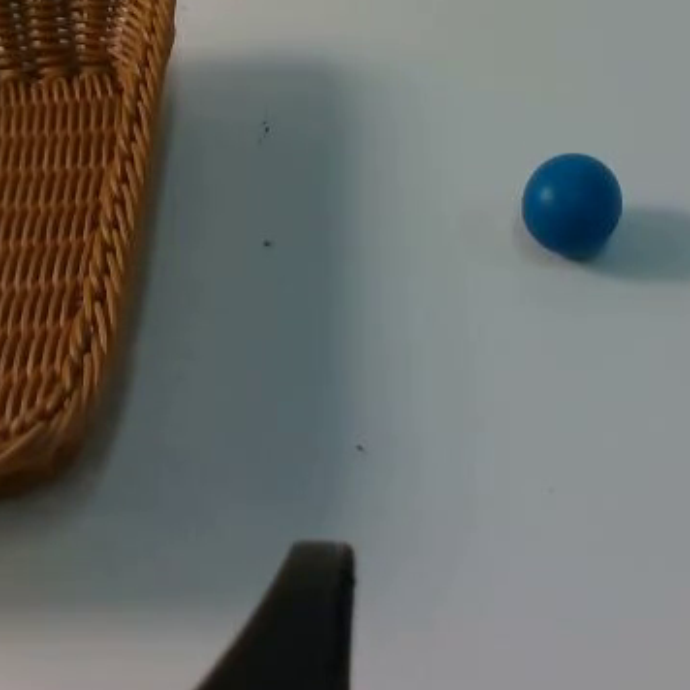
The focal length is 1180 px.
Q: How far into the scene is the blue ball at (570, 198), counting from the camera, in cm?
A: 49.6 centimetres.
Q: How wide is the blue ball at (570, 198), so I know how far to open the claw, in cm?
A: 4.2 centimetres.
